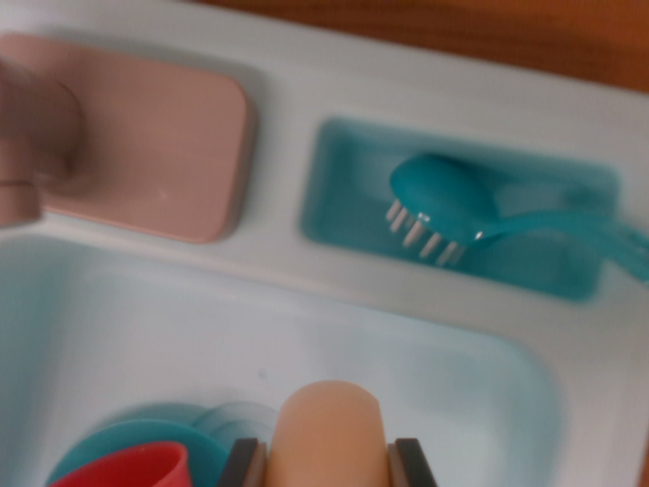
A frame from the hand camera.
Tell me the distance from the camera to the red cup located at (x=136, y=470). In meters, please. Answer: Around 0.240 m
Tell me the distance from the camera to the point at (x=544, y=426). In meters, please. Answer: Around 0.207 m
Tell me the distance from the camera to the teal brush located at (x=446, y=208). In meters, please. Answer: Around 0.199 m
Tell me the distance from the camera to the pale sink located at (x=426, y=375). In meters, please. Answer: Around 0.254 m
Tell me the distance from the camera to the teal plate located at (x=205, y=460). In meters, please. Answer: Around 0.242 m
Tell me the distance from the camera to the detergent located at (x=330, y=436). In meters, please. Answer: Around 0.136 m
